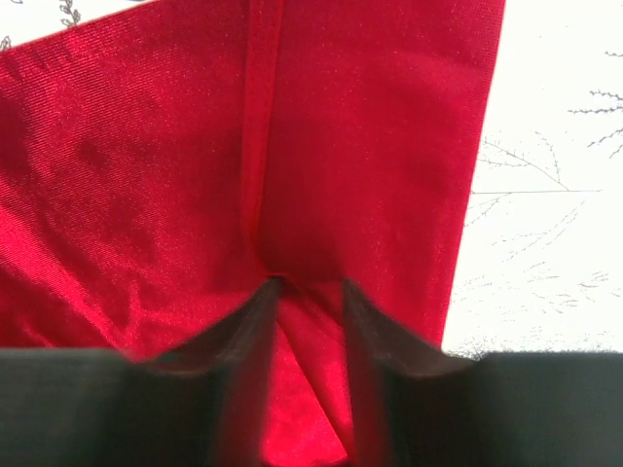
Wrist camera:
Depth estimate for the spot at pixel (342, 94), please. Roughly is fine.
About 12 centimetres from the camera.

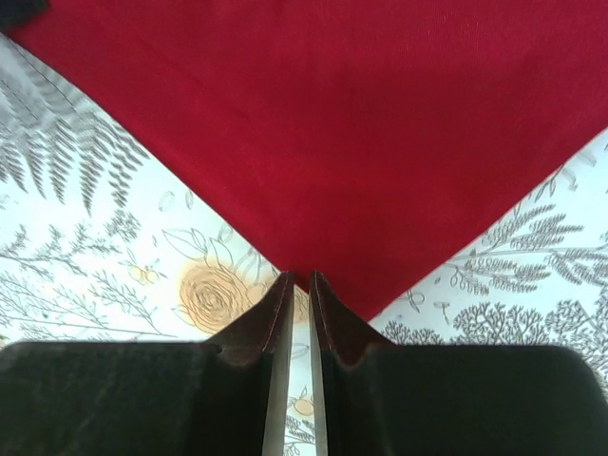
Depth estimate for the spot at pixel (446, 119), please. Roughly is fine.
About 14 centimetres from the camera.

